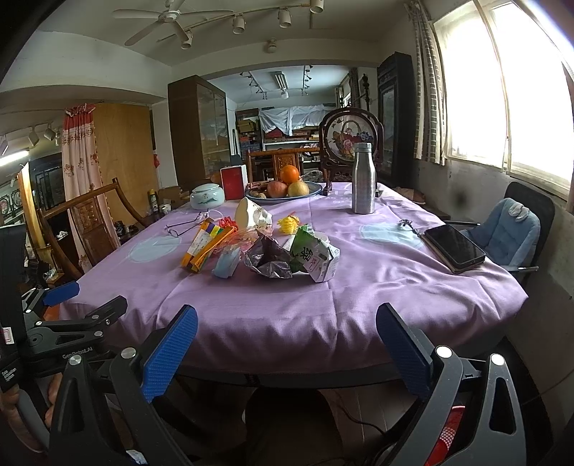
Give me the range from the camera to the spot at (351, 424). Tell me briefly. Answer: 25.7 in.
Give me the range from the camera to the spot at (391, 114). Tell me briefly. Answer: 68.3 in.
Give me the range from the camera to the spot at (291, 128). Tell me briefly. Answer: 181.6 in.
Give me the range from the camera to the spot at (135, 200). Tell me briefly. Answer: 81.7 in.
Give me the range from the camera to the spot at (224, 254). Tell me briefly. Answer: 14.4 in.
Give me the range from the camera to the spot at (462, 138). Tell me briefly. Answer: 39.4 in.
How far is the spot at (391, 114) located from the spot at (224, 254)? Tell me briefly. Answer: Around 86.0 in, point to point.
